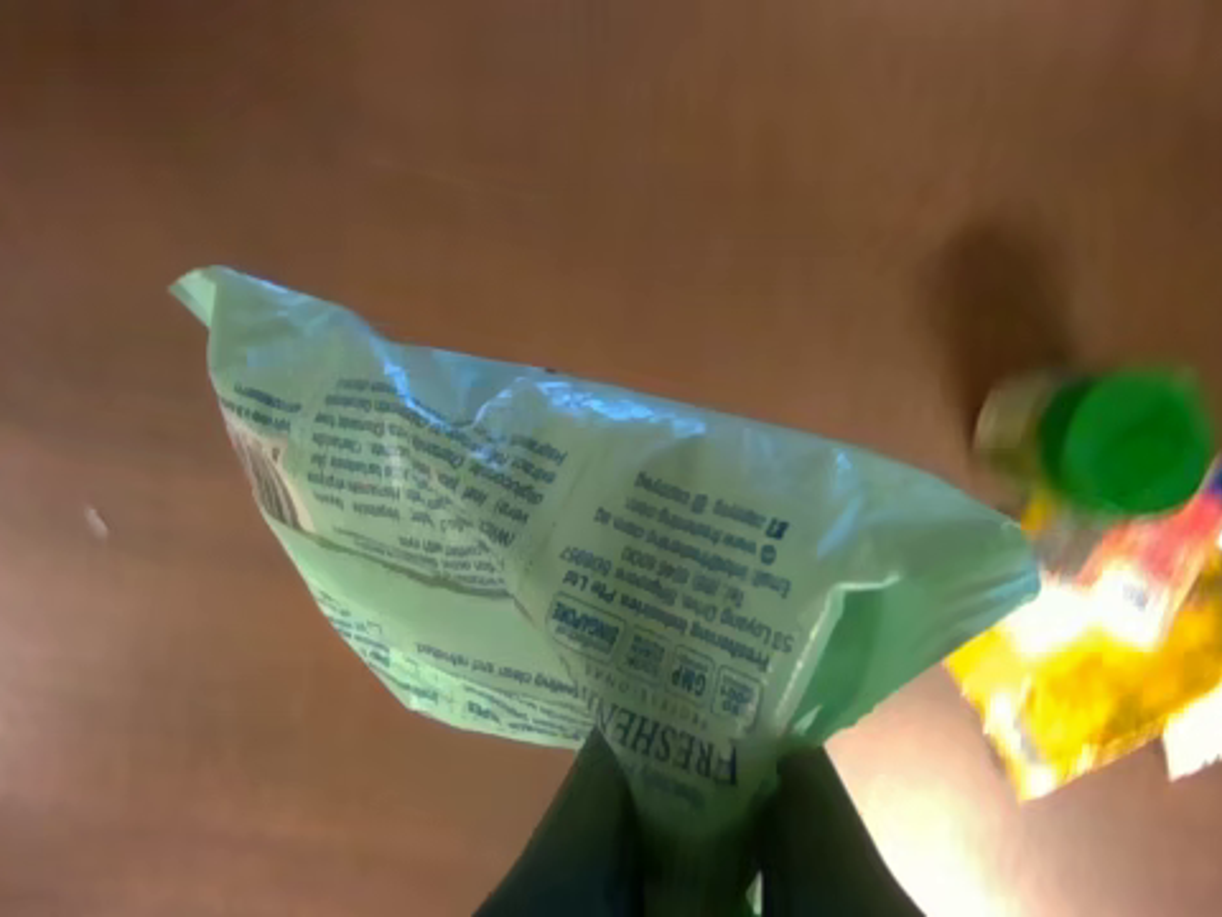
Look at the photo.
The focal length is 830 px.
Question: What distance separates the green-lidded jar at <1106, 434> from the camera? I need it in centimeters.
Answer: 33.2 cm

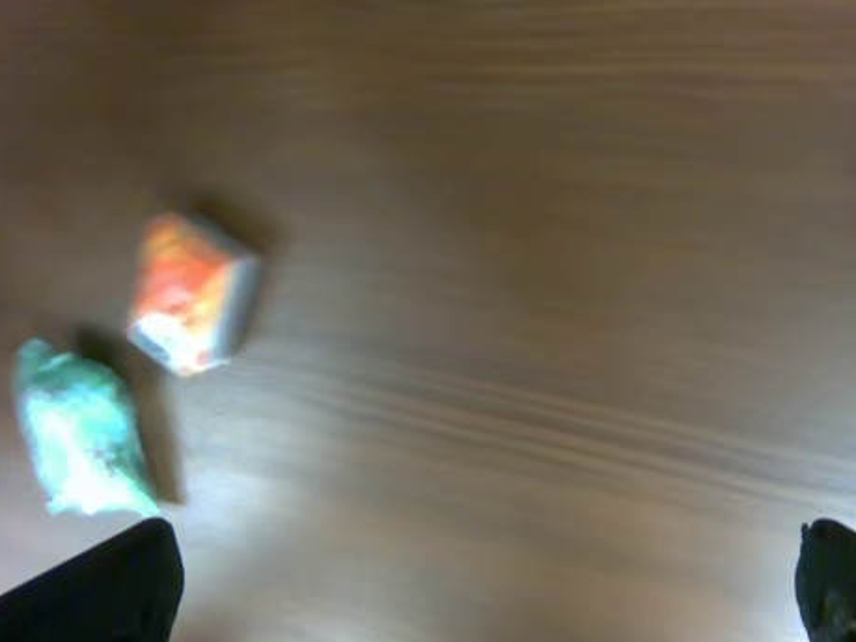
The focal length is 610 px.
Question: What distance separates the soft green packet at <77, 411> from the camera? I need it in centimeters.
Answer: 37.4 cm

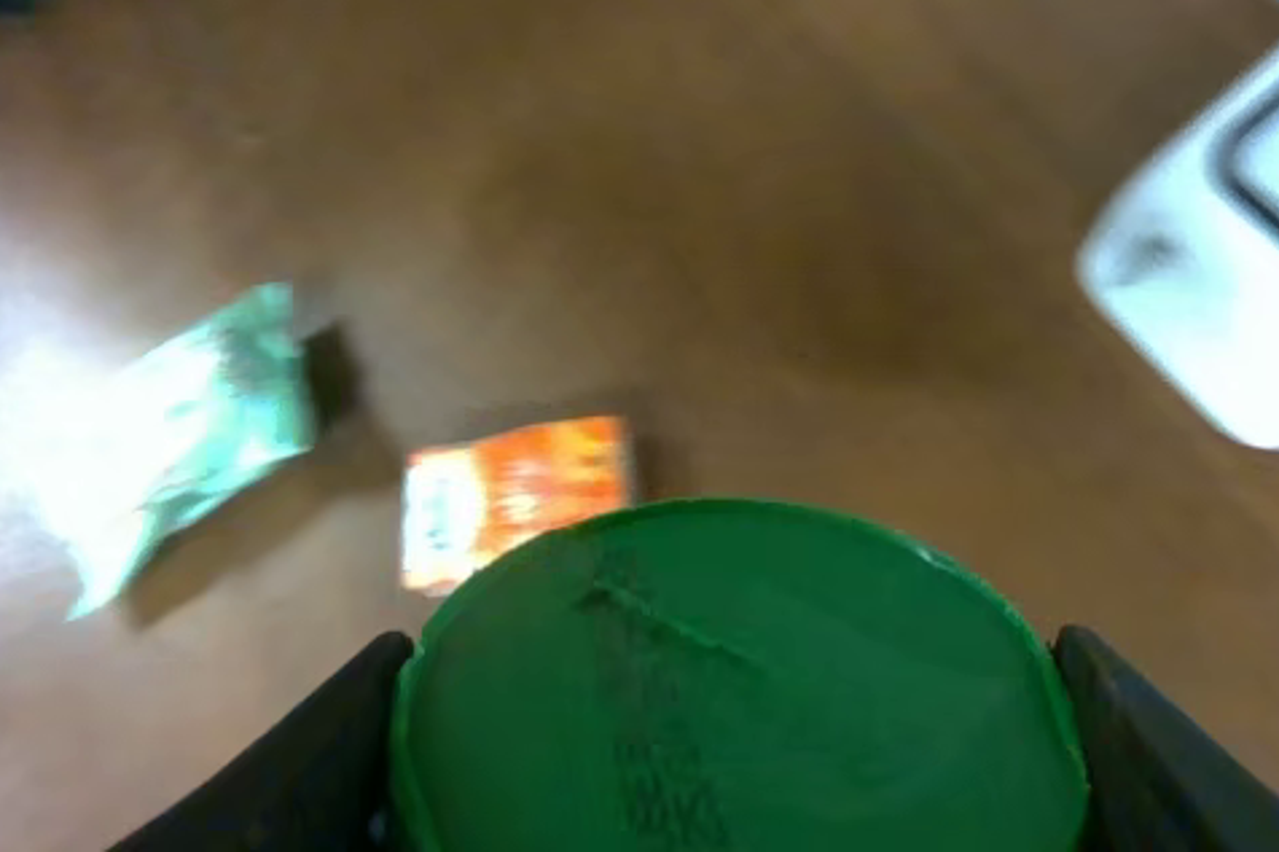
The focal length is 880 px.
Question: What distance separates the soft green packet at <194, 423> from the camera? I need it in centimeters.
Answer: 32.0 cm

